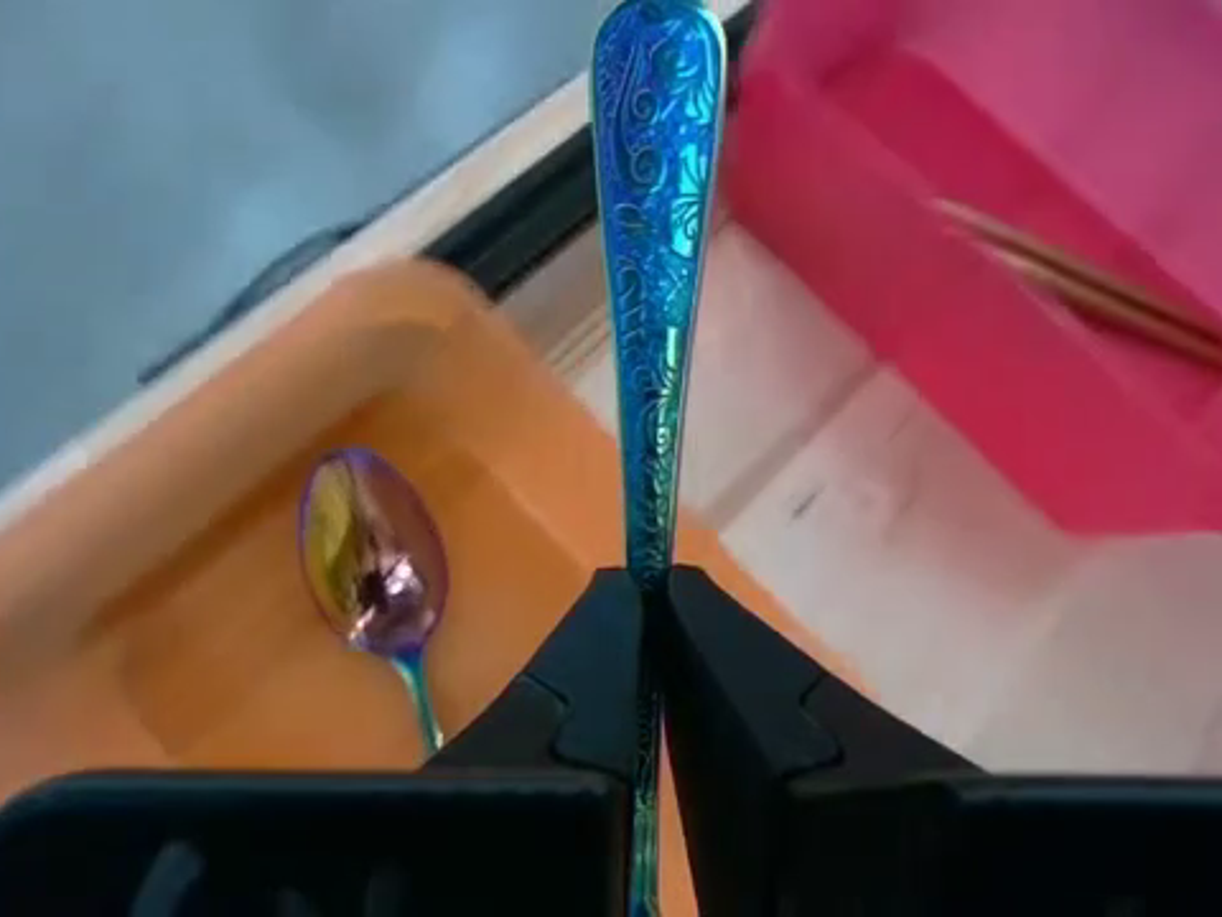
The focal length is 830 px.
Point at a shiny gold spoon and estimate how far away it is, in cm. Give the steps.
Location: (367, 536)
Endpoints: (334, 626), (446, 570)
Apparent size = √((446 − 334)² + (626 − 570)²) = 125 px
Real size ≈ 3.1 cm
Depth = focal length × real size / apparent size = 830 × 3.1 / 125 = 20.6 cm
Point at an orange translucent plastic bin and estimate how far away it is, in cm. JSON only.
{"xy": [120, 645], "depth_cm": 20.4}
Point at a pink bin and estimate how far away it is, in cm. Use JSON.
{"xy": [1111, 118], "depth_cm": 27.2}
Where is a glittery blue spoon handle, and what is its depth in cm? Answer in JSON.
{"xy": [663, 47], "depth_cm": 8.6}
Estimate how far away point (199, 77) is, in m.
1.140
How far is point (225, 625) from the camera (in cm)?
21.1
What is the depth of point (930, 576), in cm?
23.9
